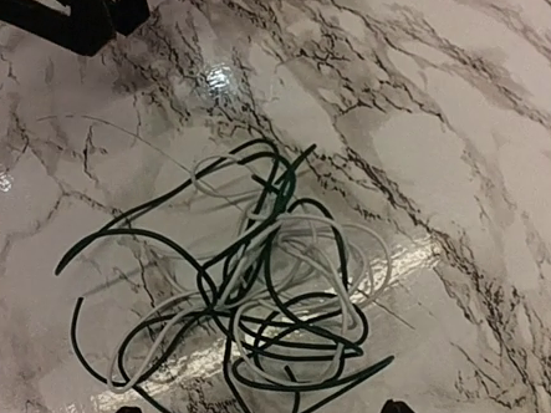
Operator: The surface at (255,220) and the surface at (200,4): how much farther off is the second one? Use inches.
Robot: By about 1.7 inches.
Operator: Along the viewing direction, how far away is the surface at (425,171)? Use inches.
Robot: Approximately 7.4 inches.
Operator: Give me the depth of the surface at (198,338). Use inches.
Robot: I'd say 6.6 inches.
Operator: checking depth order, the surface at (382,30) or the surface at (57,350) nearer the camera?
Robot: The surface at (57,350) is closest.
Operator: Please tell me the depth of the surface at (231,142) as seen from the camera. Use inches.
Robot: 7.7 inches from the camera.
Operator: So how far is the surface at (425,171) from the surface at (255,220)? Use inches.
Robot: They're about 3.2 inches apart.
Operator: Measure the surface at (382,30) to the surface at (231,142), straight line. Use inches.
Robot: Estimated: 4.1 inches.
